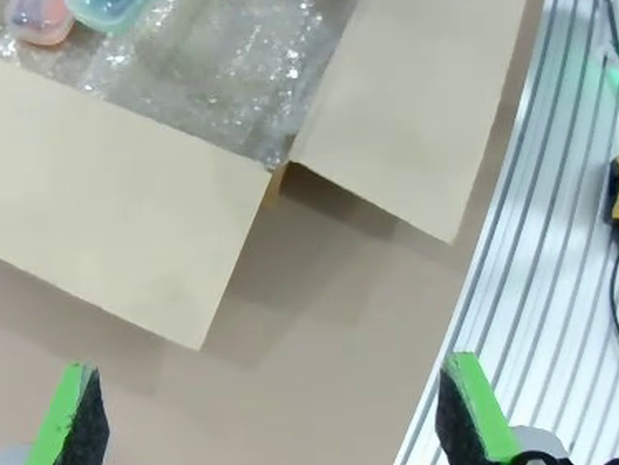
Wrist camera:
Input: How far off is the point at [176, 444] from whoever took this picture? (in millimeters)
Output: About 412 millimeters.
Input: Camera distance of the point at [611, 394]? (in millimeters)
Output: The depth is 615 millimeters.
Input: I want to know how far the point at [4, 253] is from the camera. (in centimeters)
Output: Somewhere near 37.4 centimeters.
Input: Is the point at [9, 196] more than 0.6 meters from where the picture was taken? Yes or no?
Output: No
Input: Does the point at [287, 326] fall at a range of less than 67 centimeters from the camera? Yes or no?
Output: Yes
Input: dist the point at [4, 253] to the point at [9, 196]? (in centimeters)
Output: That's roughly 3.9 centimeters.
